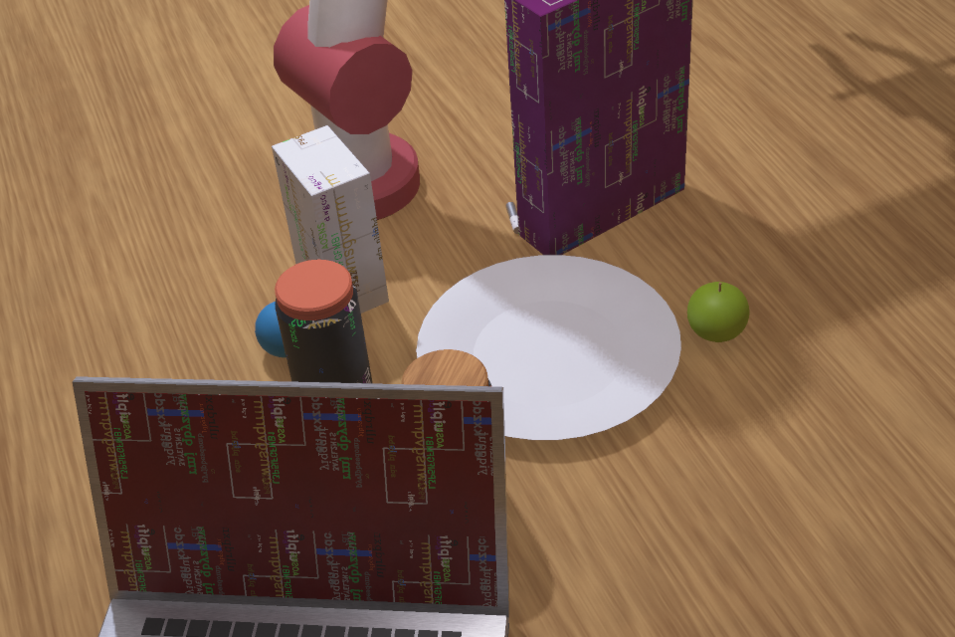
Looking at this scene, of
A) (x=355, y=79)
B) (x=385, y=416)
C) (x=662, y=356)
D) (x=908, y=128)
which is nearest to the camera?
(x=385, y=416)

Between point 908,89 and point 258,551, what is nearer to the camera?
point 258,551

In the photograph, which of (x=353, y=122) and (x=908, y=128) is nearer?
(x=353, y=122)

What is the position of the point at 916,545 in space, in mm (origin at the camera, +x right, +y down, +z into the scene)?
(368, 191, 1161)

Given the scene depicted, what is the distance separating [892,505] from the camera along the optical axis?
1.19 meters

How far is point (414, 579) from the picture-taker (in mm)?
1118

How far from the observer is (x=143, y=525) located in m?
1.13

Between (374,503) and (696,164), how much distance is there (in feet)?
2.15

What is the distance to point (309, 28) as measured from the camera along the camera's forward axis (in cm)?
142.0

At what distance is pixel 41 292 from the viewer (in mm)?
1476

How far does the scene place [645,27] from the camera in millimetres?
1347

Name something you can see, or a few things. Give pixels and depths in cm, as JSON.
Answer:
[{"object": "battery", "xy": [512, 216], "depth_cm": 149.9}, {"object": "box", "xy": [331, 210], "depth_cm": 131.6}]

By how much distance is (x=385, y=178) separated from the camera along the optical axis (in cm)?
152.3

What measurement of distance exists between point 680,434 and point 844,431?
147 mm

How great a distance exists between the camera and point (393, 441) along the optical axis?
106.6 centimetres

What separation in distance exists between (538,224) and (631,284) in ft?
0.39

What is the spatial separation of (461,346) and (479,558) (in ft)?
1.00

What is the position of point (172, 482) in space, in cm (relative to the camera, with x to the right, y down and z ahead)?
(-24.3, 13.1, 110.5)
